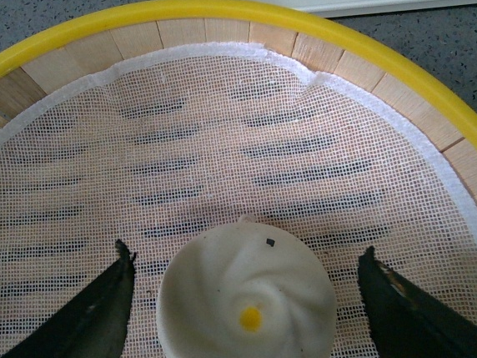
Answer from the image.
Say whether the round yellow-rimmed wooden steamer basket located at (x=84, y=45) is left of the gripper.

yes

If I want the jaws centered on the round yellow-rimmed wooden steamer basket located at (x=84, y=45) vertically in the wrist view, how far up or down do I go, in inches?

2.2 inches up

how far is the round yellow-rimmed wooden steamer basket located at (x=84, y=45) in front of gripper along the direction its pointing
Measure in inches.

approximately 2.1 inches

